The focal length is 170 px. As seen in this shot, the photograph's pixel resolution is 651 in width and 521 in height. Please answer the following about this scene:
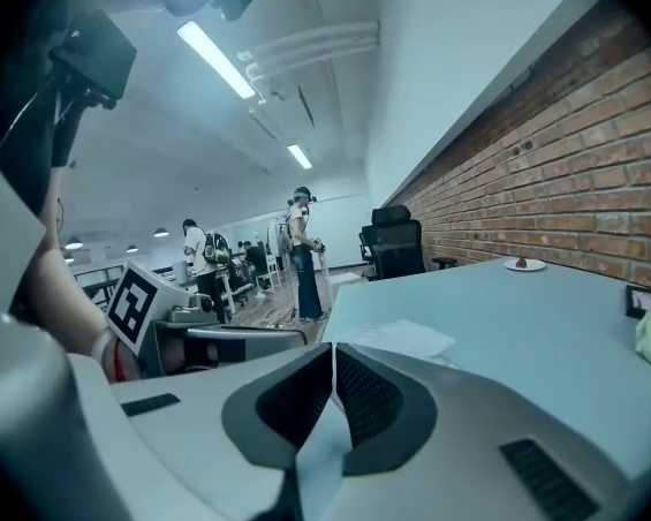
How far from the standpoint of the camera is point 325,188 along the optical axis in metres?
5.012

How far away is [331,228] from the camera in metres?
5.185

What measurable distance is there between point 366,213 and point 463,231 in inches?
166.08

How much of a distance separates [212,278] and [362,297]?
7.238 ft

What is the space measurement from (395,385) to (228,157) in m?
5.108

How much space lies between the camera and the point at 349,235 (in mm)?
5126

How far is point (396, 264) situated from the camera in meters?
1.411

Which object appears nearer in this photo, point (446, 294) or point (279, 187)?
point (446, 294)

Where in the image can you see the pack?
[403, 339]

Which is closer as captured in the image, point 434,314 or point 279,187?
point 434,314

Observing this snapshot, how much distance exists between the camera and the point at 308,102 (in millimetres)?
2228

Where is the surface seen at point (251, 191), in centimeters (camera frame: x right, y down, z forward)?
(-232.1, -214.6, 507.7)

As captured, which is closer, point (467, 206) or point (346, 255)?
point (467, 206)

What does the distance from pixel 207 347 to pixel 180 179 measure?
5886mm

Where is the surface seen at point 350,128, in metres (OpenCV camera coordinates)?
(0.489, -2.691, 3.038)

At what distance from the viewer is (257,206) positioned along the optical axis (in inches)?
201.82

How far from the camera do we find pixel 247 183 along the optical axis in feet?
16.613

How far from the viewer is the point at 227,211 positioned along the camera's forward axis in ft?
16.529
